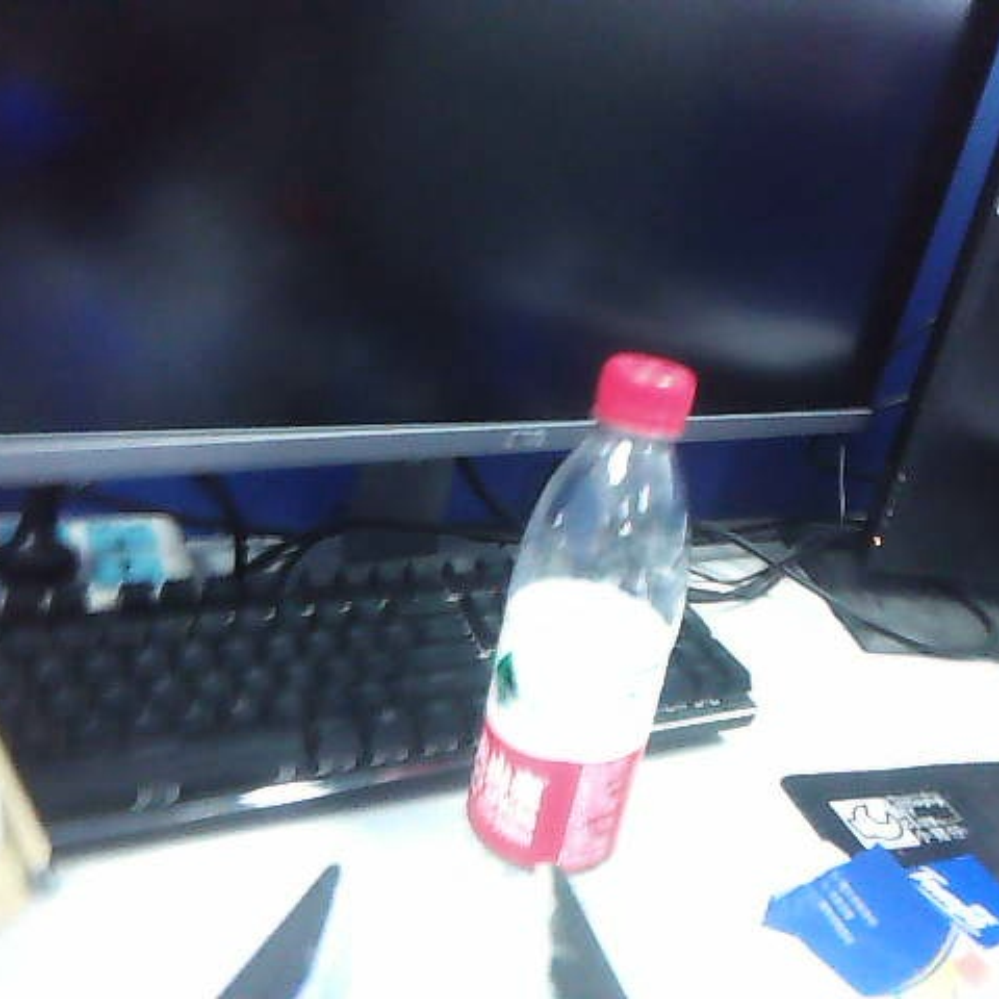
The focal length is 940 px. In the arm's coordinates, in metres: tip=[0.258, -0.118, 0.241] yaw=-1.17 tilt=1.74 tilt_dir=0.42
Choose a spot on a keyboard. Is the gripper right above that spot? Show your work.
Keyboard: at (248, 669)
Spot straight below the gripper: below the picture
Gap right in the picture ≈ -0.098 m
Gap up in the picture ≈ 0.295 m
Picture right, in the arm's axes = (cos(yaw), sin(yaw)) = (cos(-1.17), sin(-1.17)) = (0.390, -0.921)
Picture up, in the arm's axes = (-sin(yaw), cos(yaw)) = (0.921, 0.390)
Move = gap right * picture right + gap up * picture up = -0.098 * (0.390, -0.921) + 0.295 * (0.921, 0.390) = (0.233, 0.205) m
New position = tip + move = (0.258, -0.118) + (0.233, 0.205) = (0.491, 0.087) m
Distance to move = sqrt(0.233^2 + 0.205^2) = 0.310 m
Lined up (within 0.02 m)? 0.310 >= 0.02, so no
